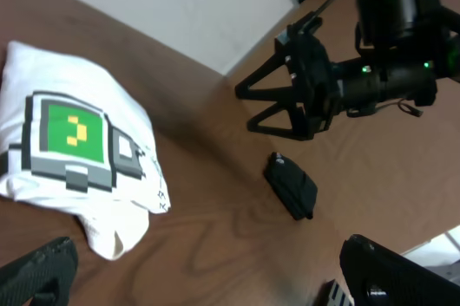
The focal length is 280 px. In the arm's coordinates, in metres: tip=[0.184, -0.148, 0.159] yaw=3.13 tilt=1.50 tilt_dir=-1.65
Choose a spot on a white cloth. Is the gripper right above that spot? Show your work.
White cloth: at (78, 166)
Where the gripper would land: below the picture
Offset right in the picture ≈ -0.038 m
Offset up in the picture ≈ 0.140 m
Picture right, in the arm's axes = (cos(yaw), sin(yaw)) = (cos(3.13), sin(3.13)) = (-1.000, 0.012)
Picture up, in the arm's axes = (-sin(yaw), cos(yaw)) = (-0.012, -1.000)
Move = offset right * picture right + offset up * picture up = -0.038 * (-1.000, 0.012) + 0.140 * (-0.012, -1.000) = (0.036, -0.140) m
New position = tip + move = (0.184, -0.148) + (0.036, -0.140) = (0.220, -0.288) m
Length of the move = sqrt(0.036^2 + (-0.140)^2) = 0.145 m
Lined up (within 0.02 m)? 0.145 >= 0.02, so no
